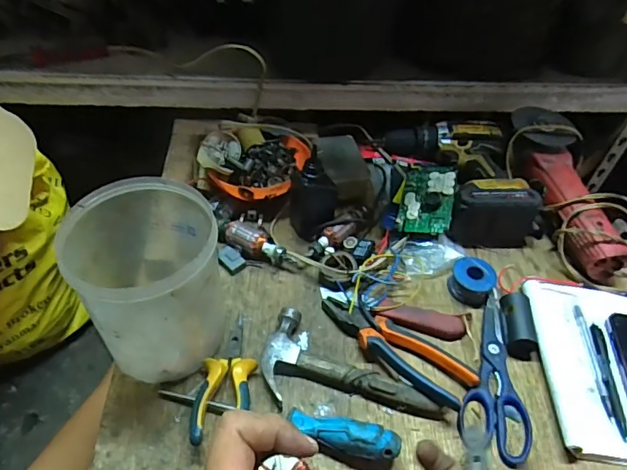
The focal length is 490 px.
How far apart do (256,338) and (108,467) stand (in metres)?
0.19

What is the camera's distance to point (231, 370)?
20.59 inches

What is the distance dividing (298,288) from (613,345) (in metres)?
0.38

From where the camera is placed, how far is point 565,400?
1.706ft

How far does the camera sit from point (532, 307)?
1.987 ft

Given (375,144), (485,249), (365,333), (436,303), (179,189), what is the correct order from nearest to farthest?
(179,189) < (365,333) < (436,303) < (485,249) < (375,144)

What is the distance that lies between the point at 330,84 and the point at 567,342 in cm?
49.9

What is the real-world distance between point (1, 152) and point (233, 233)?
307 mm

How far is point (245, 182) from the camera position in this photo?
2.234 ft

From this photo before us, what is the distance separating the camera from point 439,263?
64.5 centimetres

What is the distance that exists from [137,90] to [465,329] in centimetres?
59.7

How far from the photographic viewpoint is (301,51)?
2.485 ft

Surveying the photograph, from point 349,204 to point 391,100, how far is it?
20.8 cm

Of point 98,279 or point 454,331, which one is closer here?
point 98,279

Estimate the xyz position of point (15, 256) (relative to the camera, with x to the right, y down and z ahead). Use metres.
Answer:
(-0.444, 0.032, 0.731)

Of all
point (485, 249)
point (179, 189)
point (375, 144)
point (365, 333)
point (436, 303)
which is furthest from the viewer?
point (375, 144)

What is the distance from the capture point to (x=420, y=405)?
506 millimetres

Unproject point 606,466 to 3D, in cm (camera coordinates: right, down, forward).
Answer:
(29.3, 23.1, 48.9)

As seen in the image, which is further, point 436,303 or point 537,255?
point 537,255

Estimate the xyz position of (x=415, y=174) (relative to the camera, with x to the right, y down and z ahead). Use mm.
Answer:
(144, -85, 693)

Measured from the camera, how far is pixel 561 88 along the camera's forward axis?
79.9 centimetres

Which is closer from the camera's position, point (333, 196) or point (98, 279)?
point (98, 279)

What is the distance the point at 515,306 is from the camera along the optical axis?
0.58 metres
